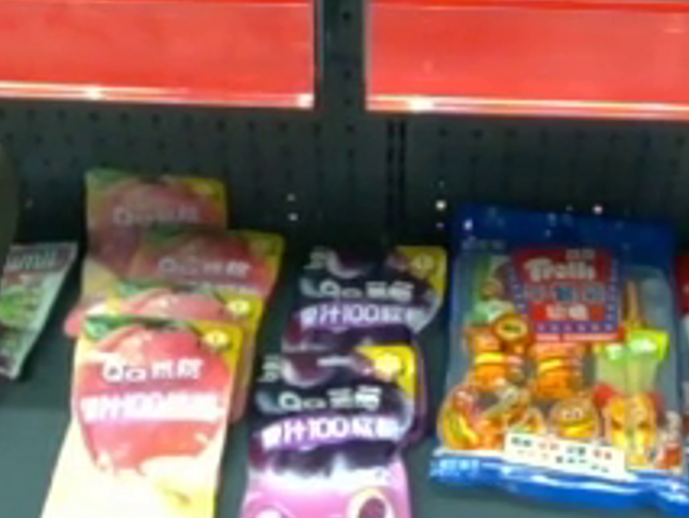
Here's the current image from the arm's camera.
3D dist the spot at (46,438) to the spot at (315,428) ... 18.1 cm.
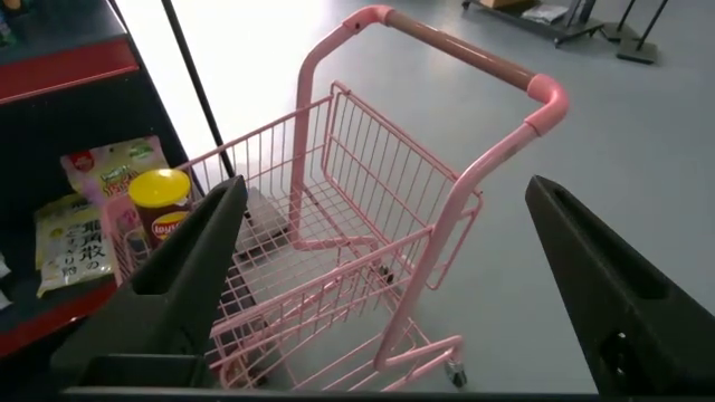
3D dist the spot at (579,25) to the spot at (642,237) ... 182.7 cm.
